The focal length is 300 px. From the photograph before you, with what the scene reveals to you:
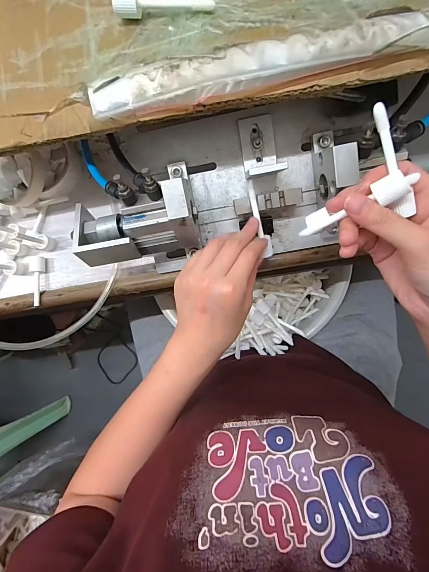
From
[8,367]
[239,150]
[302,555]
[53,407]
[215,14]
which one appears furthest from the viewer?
[8,367]

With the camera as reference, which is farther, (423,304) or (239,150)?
(239,150)

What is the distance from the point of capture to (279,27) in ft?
0.758

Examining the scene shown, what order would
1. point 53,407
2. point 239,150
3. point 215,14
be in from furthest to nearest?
point 53,407 → point 239,150 → point 215,14

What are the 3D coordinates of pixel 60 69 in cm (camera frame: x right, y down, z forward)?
(-13.6, -19.3, 25.3)

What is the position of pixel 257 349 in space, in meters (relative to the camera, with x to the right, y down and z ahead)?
(0.065, 0.096, 0.468)

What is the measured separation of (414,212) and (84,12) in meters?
0.324

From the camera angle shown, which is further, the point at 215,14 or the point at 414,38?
the point at 215,14

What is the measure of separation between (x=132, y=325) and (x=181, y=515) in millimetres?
472

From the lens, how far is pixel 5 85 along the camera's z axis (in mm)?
259

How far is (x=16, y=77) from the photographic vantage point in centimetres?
25.7

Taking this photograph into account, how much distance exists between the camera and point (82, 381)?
1122 mm

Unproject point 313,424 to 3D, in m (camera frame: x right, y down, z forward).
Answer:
(0.078, 0.108, 0.244)

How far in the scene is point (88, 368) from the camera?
112.6 centimetres

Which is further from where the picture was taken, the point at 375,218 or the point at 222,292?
the point at 222,292

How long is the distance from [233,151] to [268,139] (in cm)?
3.9

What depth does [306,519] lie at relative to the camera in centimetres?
19.3

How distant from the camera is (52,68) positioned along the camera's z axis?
25.4 centimetres

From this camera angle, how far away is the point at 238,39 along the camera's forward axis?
0.233 meters

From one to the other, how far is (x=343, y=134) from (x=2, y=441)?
1098 mm

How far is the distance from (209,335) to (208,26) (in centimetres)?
26.1

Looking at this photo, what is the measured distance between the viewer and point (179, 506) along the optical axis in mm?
201

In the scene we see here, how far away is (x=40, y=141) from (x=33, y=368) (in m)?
1.138
